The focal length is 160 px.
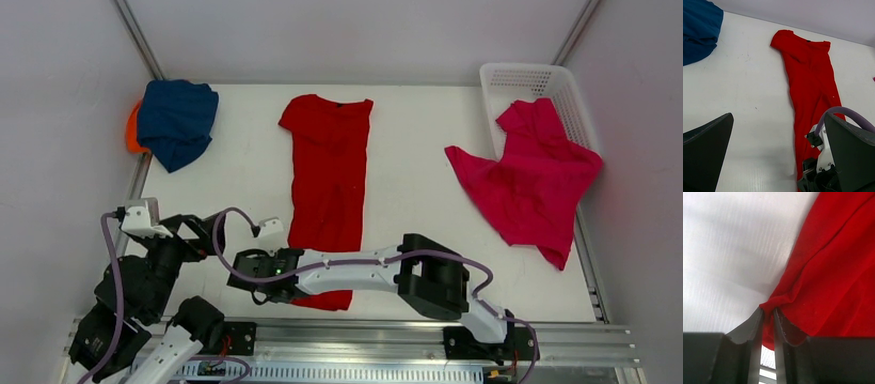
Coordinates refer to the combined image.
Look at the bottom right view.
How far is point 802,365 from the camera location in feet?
0.131

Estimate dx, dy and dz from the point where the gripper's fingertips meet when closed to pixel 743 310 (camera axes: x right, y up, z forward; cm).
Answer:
(-2.8, -0.6, 2.4)

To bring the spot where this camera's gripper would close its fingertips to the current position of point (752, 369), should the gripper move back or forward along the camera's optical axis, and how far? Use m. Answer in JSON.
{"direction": "back", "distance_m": 0.083}

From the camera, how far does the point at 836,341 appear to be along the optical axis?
34 mm

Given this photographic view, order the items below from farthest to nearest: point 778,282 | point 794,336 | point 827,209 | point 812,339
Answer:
point 778,282, point 827,209, point 794,336, point 812,339

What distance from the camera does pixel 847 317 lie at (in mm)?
160

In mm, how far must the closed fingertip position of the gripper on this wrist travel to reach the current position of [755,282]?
34

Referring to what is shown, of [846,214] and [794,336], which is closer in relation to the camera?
[794,336]

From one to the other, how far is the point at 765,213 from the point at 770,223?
0.40 inches

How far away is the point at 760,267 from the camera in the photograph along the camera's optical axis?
0.162 metres

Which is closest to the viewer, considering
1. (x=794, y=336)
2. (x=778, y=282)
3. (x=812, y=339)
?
(x=812, y=339)

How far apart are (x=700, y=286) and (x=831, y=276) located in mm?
135

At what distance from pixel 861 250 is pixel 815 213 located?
2.10 inches

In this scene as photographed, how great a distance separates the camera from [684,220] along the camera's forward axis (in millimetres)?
147

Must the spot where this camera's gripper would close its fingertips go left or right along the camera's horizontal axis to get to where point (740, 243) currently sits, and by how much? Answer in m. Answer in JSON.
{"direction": "left", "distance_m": 0.028}

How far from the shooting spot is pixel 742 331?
0.082 metres

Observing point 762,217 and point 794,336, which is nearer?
point 794,336

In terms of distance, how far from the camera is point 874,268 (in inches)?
6.00

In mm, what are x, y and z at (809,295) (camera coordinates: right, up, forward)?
(29, -7, 151)

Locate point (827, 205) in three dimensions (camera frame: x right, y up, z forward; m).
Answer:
(0.043, 0.073, 0.142)

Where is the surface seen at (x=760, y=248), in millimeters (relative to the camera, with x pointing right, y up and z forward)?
(-19, 40, 157)

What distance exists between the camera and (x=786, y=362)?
0.177ft

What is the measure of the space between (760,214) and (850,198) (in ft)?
0.266

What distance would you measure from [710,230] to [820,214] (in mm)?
106

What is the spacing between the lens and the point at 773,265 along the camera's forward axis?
0.532 ft

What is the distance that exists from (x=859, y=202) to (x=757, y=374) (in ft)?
0.523

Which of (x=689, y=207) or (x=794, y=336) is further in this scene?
(x=689, y=207)
